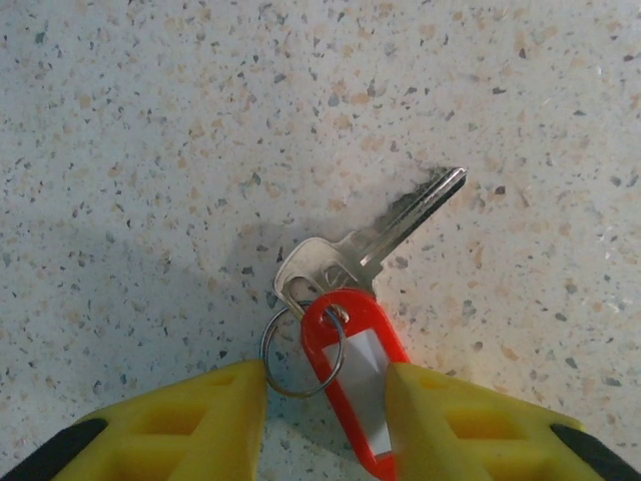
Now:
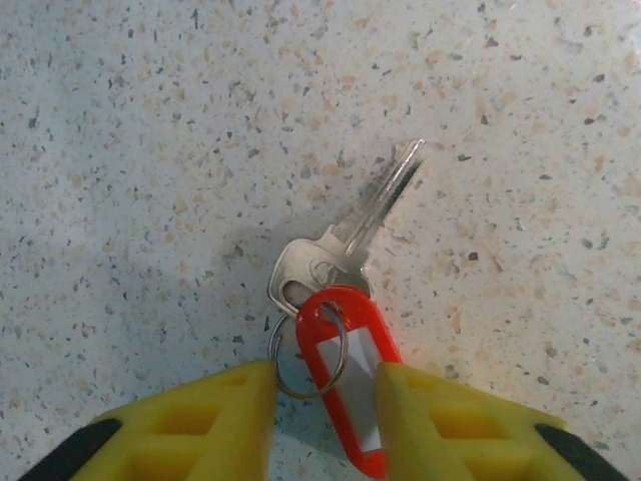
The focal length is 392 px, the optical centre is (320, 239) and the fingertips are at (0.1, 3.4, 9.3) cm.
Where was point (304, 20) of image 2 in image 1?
out of view
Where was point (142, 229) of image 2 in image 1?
[144, 214]
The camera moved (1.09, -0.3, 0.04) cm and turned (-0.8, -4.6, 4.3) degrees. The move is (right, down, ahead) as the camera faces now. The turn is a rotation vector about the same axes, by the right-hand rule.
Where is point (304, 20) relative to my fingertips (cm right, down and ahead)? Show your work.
In image 1: out of view, so can't triangulate
Estimated depth ≈ 9.7 cm
Right of the camera = (x - centre x) × depth / focal length = (304 - 320) × 9.7 / 392 = -0.4 cm
Down from the camera = (y - centre y) × depth / focal length = (20 - 239) × 9.7 / 392 = -5.4 cm
From the fingertips = (right, down, depth) - fingertips = (-0.4, -5.4, 9.7) - (0.1, 3.4, 9.3) = (-0.5, -8.8, 0.4) cm
Between the fingers? no
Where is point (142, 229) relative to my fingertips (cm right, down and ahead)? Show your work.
In image 1: (144, 214)
Lens distortion: small
Without the rotation = (144, 214) rotated by (0.8, 4.6, -4.3) degrees = (179, 221)
Parallax in x = 179 - 142 = 37 px
Pixels from centre = 179 - 320 = -141 px
Depth = (focal length × move right - pixels from centre × move ahead) / parallax = (392 × 1.09 - (-141) × 0.04) / 37 = (427.28 - (-5.64)) / 37 = 432.92 / 37 = 11.7 cm
Right of the camera = (x - centre x) × depth / focal length = (142 - 320) × 11.7 / 392 = -5.3 cm
Down from the camera = (y - centre y) × depth / focal length = (229 - 239) × 11.7 / 392 = -0.3 cm
From the fingertips = (right, down, depth) - fingertips = (-5.3, -0.3, 11.7) - (0.1, 3.4, 9.3) = (-5.4, -3.7, 2.4) cm
Between the fingers? no
